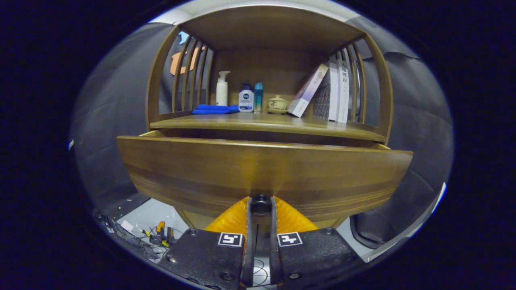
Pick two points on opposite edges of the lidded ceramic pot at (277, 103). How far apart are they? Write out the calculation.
Actual span ≈ 7.4 cm
Edges: (267, 103), (288, 105)
Span in pixels = sqrt((288 - 267)^2 + (105 - 103)^2) = 21 px
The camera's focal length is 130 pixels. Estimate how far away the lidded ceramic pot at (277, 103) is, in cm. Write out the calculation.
Depth = focal length * actual span / span in pixels = 130 * 7.4 / 21 = 45.8 cm
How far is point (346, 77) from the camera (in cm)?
29.9
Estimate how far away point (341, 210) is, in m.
0.159
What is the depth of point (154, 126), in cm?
21.1
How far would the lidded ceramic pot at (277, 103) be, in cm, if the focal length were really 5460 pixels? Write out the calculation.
Depth = focal length * actual span / span in pixels = 5460 * 7.4 / 21 = 1924.0 cm
